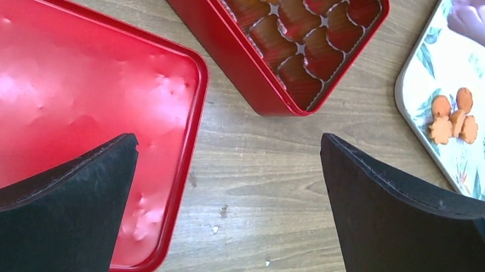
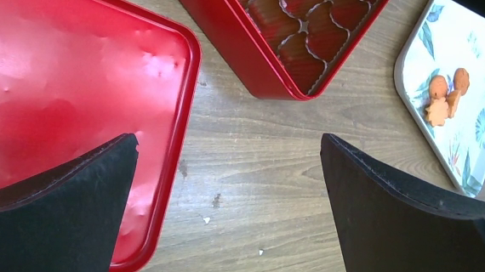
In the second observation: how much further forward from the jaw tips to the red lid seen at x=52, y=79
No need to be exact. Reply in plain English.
Looking down the gripper's axis, the fingertips are behind the red lid seen at x=52, y=79 by 0.06 meters.
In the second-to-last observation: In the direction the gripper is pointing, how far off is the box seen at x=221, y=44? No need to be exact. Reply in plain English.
The approach depth from the fingertips to the box seen at x=221, y=44 is about 0.13 meters.
